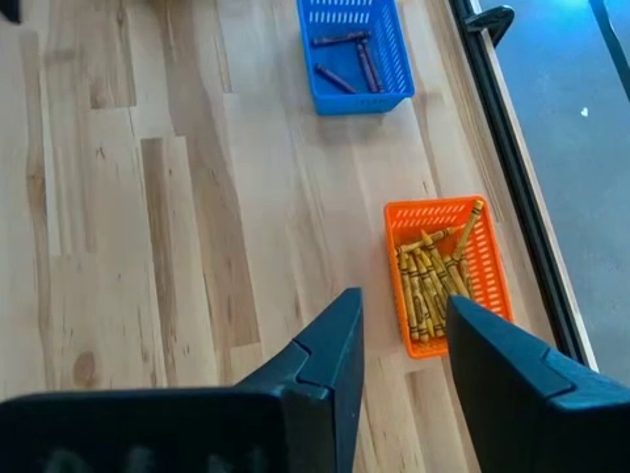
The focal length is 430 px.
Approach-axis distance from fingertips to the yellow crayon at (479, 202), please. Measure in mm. 334mm.
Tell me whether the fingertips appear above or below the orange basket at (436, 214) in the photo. Below.
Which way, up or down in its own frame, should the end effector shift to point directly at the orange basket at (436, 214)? Down.
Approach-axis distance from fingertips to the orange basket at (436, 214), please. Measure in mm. 334mm.
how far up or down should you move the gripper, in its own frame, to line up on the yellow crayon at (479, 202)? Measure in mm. Down 67mm.
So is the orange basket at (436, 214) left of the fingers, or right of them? Right.
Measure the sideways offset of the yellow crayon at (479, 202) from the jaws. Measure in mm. Right 100mm.
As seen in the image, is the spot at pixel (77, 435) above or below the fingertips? Below.
